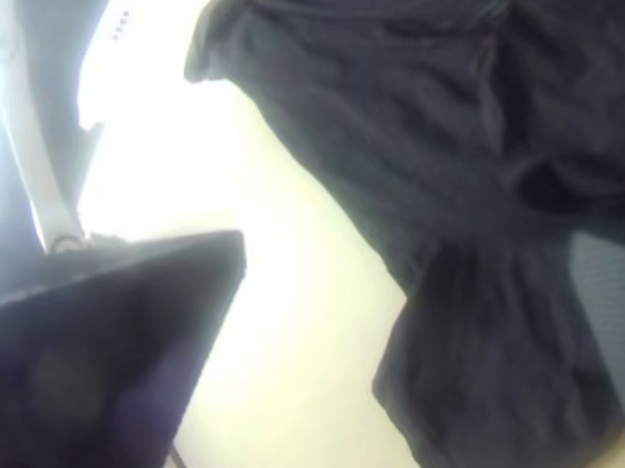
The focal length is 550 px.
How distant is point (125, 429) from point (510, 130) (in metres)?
0.292

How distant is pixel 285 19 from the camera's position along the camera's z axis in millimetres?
510

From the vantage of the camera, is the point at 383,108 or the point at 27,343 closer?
the point at 27,343

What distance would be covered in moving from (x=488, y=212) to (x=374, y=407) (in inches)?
6.65

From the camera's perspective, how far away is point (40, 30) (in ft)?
3.831

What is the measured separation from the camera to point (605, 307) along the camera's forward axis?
90 mm

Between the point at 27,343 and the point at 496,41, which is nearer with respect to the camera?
the point at 27,343

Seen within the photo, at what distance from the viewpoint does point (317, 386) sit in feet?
1.430

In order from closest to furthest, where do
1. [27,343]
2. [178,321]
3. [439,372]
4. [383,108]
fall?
[27,343]
[178,321]
[439,372]
[383,108]

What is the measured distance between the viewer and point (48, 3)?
3.881ft

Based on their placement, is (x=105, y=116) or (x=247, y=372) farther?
(x=105, y=116)

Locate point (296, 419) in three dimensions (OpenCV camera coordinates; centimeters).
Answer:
(-1.8, 16.1, 45.0)

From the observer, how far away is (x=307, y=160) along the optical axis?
47.1 centimetres

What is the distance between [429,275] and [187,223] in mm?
354

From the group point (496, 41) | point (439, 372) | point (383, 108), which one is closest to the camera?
point (496, 41)

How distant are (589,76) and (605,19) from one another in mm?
35

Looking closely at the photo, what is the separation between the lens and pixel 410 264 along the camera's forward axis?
0.368 meters

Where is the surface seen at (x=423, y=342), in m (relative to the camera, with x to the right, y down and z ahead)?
(0.069, 0.073, 0.348)

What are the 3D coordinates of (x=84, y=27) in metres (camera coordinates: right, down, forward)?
(-0.600, -0.482, 1.228)

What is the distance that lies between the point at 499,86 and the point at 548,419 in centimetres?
20.7

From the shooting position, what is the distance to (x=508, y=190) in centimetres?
29.9

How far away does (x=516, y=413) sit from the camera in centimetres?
30.6

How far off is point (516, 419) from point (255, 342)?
26.1cm
